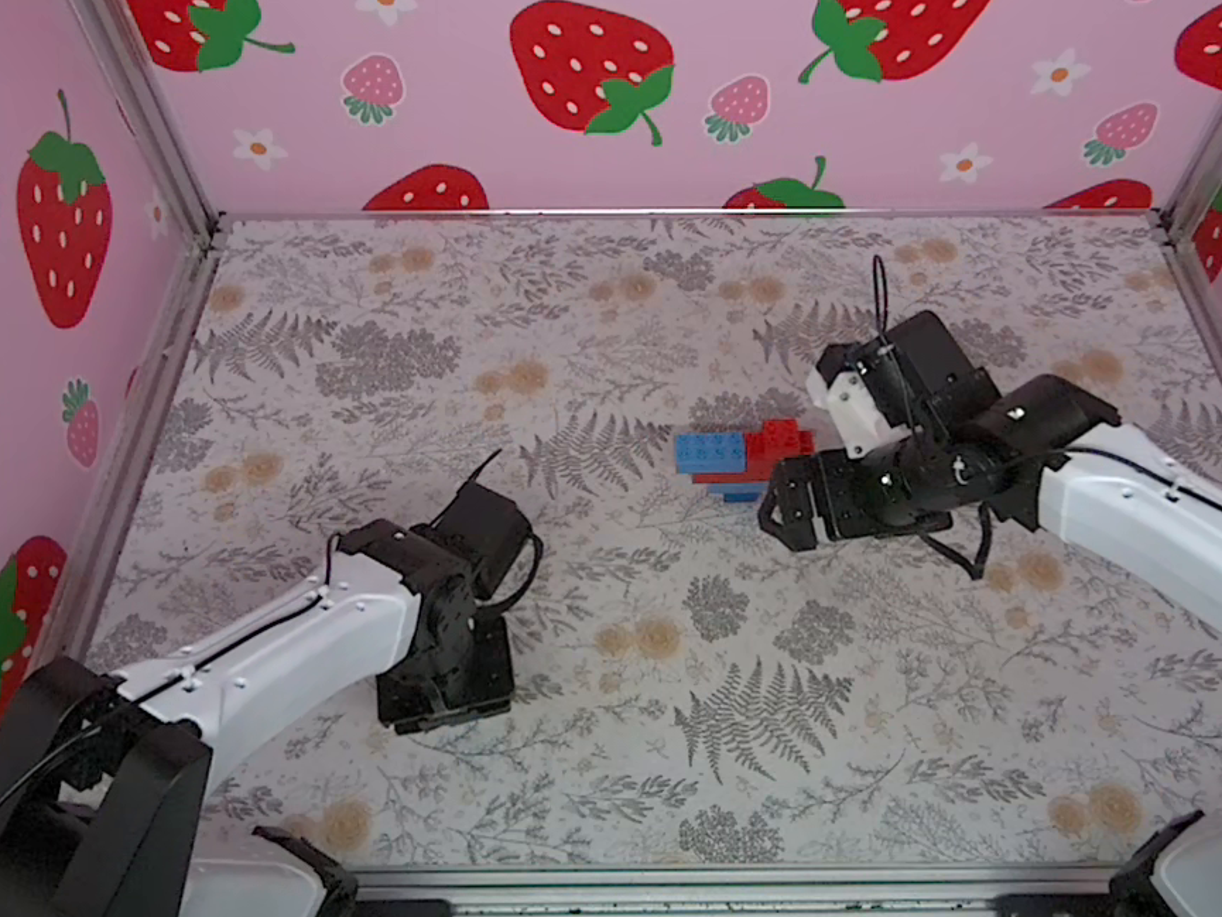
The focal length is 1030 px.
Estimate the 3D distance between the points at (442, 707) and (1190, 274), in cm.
99.8
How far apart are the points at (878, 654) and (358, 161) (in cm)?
78.0
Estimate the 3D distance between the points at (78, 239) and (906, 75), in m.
0.872
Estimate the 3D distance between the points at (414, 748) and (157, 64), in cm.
75.0
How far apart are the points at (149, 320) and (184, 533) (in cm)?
32.0
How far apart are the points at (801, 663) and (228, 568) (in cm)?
52.8
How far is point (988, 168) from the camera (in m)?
1.232
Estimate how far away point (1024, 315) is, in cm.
114.7
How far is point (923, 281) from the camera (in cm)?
117.3
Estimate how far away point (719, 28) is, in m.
1.085
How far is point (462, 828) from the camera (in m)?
0.814
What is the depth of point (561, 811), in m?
0.821
